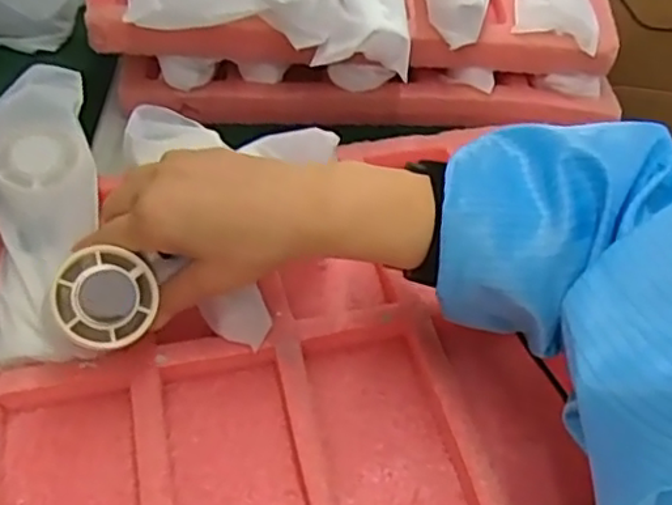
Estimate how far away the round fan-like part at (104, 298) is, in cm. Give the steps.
Edges: (50, 298), (159, 298)
Actual size ≈ 5.6 cm
Apparent size = 159 - 50 = 109 px
Focal length ≈ 750 px
Distance = focal length × actual size / apparent size = 750 × 5.6 / 109 = 38.5 cm
